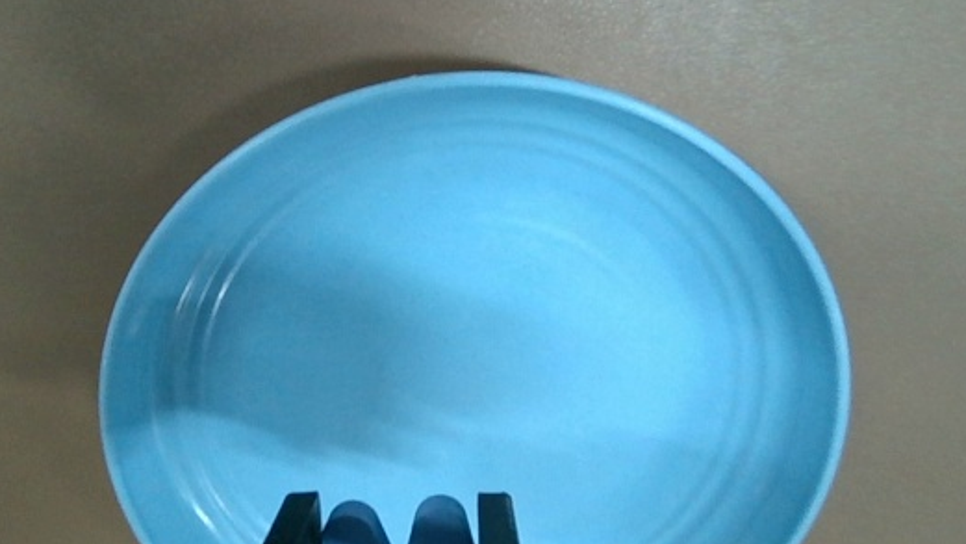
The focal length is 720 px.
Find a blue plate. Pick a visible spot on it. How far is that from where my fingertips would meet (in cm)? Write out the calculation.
Where the fingertips would meet: pixel (398, 528), depth: about 16.4 cm
Blue plate: pixel (464, 283), depth: about 18.9 cm
Ahead = object depth - fingertip depth = 18.9 - 16.4 = 2.5 cm
Right of the fingertips: about 1.6 cm
Down from the fingertips: about -5.5 cm
Distance = sqrt(ahead^2 + right^2 + down^2) = sqrt(2.5^2 + 1.6^2 + (-5.5)^2) = 6.2 cm
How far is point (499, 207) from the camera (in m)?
0.181
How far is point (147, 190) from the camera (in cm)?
18.4
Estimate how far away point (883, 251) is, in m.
0.192
